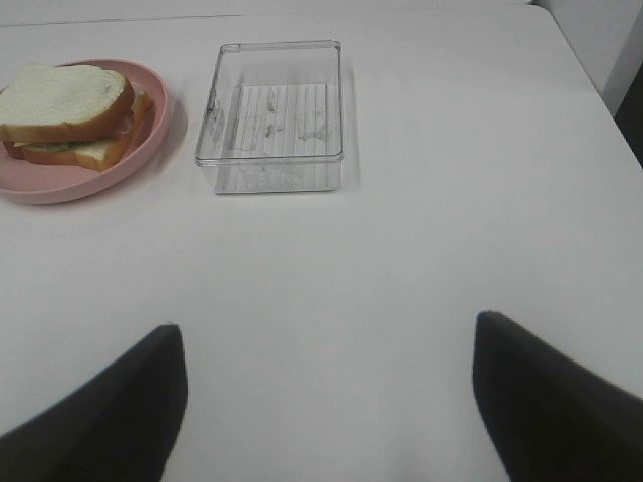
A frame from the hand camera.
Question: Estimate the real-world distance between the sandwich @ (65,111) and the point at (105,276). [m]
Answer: About 0.172 metres.

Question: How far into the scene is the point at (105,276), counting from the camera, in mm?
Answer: About 424 millimetres.

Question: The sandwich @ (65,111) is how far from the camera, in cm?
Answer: Around 48.1 centimetres.

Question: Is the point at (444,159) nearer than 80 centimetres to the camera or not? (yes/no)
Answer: yes

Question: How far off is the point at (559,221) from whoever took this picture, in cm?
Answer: Its depth is about 43.9 centimetres.

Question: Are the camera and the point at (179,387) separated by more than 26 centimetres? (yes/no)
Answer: no

